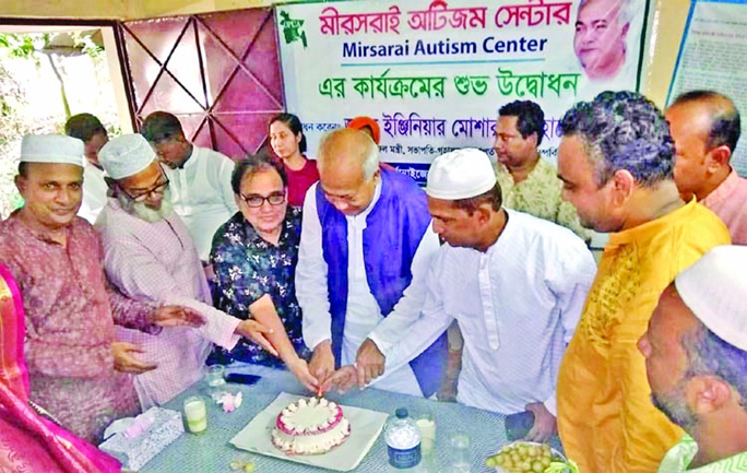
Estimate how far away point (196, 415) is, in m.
1.58
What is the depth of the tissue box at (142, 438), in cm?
152.8
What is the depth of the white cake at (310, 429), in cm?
150.0
